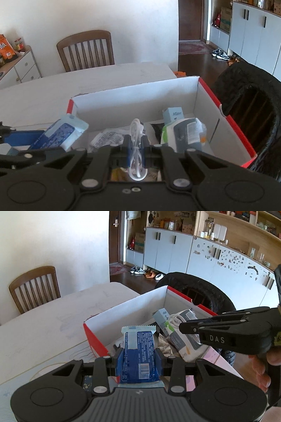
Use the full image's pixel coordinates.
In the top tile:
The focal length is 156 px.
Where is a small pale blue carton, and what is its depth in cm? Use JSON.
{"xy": [174, 115], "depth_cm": 29.6}
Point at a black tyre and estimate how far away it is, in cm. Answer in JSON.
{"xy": [265, 118], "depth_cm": 46.3}
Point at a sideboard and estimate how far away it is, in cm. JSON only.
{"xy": [15, 68], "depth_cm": 88.0}
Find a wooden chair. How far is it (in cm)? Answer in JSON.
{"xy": [86, 51], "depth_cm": 120.5}
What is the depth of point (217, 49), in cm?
227.6
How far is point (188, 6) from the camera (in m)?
2.42
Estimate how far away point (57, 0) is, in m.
0.90
